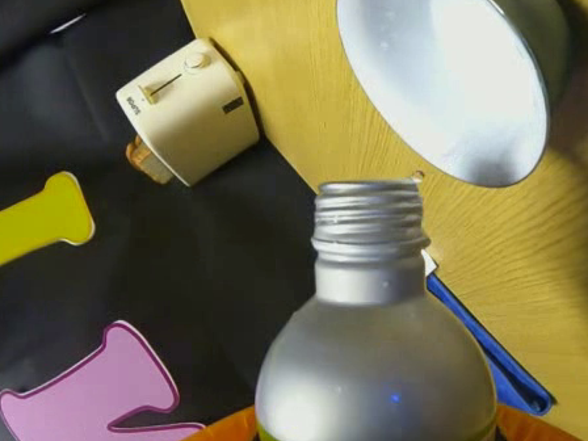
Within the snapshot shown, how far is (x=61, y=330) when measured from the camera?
53.5 cm

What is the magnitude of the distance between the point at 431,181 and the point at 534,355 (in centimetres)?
22.7

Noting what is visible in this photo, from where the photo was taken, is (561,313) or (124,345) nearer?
(561,313)

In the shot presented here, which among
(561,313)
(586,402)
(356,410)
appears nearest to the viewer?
(356,410)

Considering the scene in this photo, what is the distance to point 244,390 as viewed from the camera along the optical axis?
50.7 centimetres

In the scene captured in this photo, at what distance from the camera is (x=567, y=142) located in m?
0.146

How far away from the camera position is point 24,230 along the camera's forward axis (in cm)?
62.6

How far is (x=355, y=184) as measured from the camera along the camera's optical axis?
0.321 ft

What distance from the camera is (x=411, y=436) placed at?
0.077m

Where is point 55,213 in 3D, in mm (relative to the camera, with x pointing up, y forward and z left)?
(11, 649, 421)

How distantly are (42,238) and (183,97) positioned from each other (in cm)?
36.1

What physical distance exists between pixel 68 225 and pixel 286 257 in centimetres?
37.8

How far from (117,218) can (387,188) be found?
635 mm

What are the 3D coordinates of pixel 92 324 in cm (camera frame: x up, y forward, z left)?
(-16.8, 54.3, 29.8)

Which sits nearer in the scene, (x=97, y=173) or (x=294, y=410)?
(x=294, y=410)

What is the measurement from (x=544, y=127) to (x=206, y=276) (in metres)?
0.550

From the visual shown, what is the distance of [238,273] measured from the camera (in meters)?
0.598

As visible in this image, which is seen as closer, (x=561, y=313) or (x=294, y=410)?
(x=294, y=410)

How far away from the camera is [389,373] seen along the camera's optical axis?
83 millimetres

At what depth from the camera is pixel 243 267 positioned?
0.604 meters

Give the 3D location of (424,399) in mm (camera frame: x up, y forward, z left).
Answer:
(-45, 81, -27)

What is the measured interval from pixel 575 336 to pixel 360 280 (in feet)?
0.838

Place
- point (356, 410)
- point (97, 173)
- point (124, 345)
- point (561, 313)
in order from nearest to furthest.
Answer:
point (356, 410) → point (561, 313) → point (124, 345) → point (97, 173)
